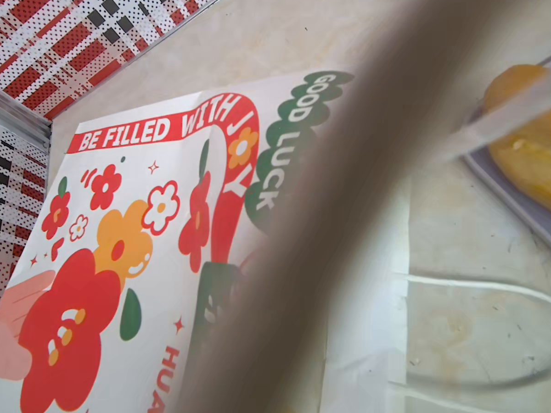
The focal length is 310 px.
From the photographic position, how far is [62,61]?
1.562 feet

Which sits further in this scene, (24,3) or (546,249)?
(24,3)

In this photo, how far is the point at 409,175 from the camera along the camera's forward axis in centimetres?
26.8

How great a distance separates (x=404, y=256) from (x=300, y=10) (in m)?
0.307

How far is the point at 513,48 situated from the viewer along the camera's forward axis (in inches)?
11.03

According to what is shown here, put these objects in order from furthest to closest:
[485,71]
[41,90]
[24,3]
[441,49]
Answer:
[41,90], [24,3], [441,49], [485,71]

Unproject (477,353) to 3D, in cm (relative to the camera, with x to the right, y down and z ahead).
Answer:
(12.2, 8.4, 21.7)

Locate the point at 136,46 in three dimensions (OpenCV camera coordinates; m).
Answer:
(-0.252, -0.271, 0.515)

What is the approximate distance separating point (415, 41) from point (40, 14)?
520 millimetres

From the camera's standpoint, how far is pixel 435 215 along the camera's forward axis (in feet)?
0.820

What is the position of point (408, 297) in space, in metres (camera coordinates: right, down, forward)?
(0.091, 0.059, 0.238)

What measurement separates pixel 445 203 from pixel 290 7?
299 millimetres

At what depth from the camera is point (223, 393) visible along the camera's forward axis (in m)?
0.074

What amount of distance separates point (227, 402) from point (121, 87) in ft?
1.657

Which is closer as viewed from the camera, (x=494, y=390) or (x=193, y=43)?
(x=494, y=390)

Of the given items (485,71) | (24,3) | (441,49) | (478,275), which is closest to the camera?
(478,275)

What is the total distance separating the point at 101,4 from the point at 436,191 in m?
0.526

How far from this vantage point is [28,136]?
51.6cm

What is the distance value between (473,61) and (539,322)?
0.198 metres

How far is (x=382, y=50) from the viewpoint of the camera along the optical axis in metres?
0.322

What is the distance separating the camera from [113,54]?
0.508m

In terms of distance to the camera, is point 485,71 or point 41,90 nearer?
point 485,71

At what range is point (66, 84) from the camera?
50.9 centimetres
